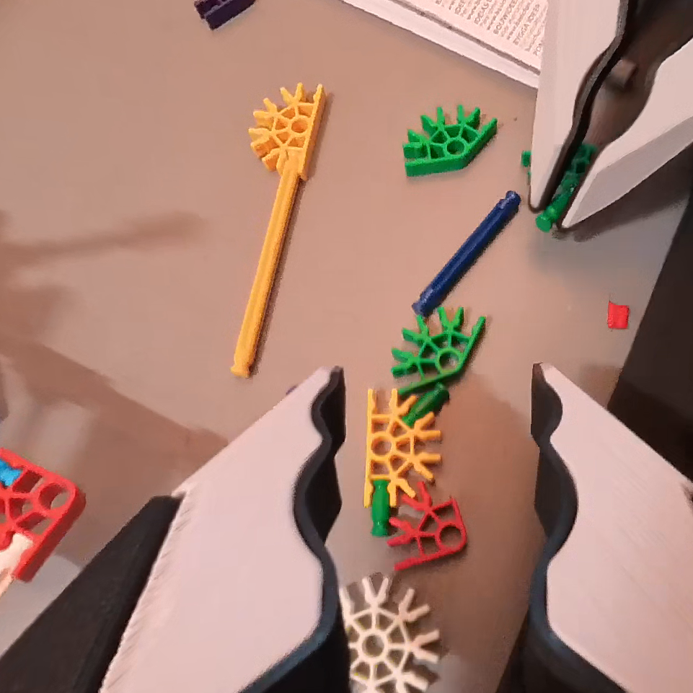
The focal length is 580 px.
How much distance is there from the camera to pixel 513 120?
0.223 m

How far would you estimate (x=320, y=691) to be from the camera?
0.223 feet

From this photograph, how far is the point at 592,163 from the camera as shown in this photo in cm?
16.5

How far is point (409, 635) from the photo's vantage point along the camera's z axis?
15.9cm

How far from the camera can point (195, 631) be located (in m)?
0.071

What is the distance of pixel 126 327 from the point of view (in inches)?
8.82

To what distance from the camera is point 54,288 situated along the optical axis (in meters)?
0.237
